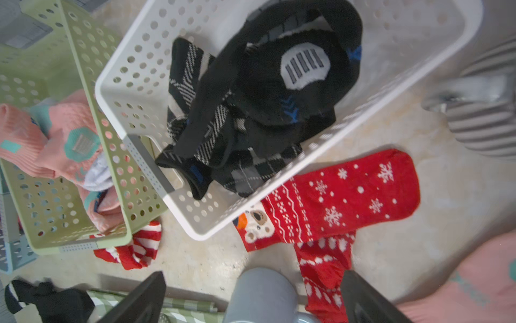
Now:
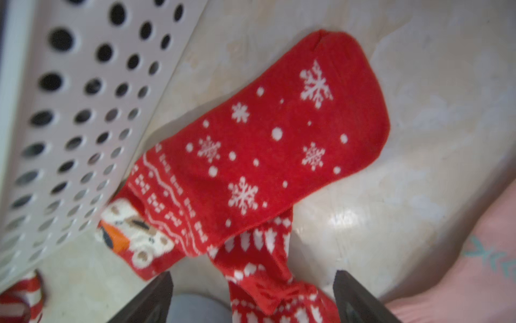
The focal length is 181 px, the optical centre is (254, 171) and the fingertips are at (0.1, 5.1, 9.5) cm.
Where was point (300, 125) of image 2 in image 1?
[373, 188]
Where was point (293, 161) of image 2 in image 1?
[364, 205]
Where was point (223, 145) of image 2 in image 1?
[328, 187]
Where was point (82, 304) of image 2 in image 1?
[182, 259]
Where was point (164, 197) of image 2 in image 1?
[288, 205]
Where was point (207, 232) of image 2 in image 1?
[312, 231]
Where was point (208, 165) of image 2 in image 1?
[319, 195]
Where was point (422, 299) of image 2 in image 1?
[422, 302]
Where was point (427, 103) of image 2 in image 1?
[441, 195]
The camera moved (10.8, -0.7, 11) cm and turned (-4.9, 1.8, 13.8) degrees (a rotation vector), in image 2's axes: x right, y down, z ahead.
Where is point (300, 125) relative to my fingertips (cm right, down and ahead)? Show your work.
Same point in image 1: (373, 188)
Lens distortion: small
Corrected for the turn = (373, 188) rotated by (4.9, -1.8, -13.8) degrees = (364, 145)
Disparity in x = 364 - 300 = 64 px
Pixels from centre = 364 - 254 = 110 px
Depth = (focal length * move right - pixels from centre * move ahead) / disparity = (181 * 10.8 - 110 * 11) / 64 = (1954.8 - 1210) / 64 = 744.8 / 64 = 11.6 cm
Right of the camera ≈ 3.0 cm
Down from the camera ≈ -2.8 cm
Offset = (right, down, depth) - fingertips = (3.0, -2.8, 11.6) - (0.1, 5.1, 9.5) = (2.9, -7.9, 2.1) cm
Between the fingers? no
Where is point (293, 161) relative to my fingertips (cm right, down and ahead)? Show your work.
Same point in image 1: (364, 205)
Lens distortion: small
Corrected for the turn = (364, 205) rotated by (4.9, -1.8, -13.8) degrees = (359, 163)
Disparity in x = 359 - 293 = 66 px
Pixels from centre = 359 - 254 = 105 px
Depth = (focal length * move right - pixels from centre * move ahead) / disparity = (181 * 10.8 - 105 * 11) / 66 = (1954.8 - 1155) / 66 = 799.8 / 66 = 12.1 cm
Right of the camera = (x - centre x) * depth / focal length = (293 - 254) * 12.1 / 181 = 2.6 cm
Down from the camera = (y - centre y) * depth / focal length = (161 - 171) * 12.1 / 181 = -0.7 cm
Offset = (right, down, depth) - fingertips = (2.6, -0.7, 12.1) - (0.1, 5.1, 9.5) = (2.5, -5.8, 2.6) cm
Between the fingers? no
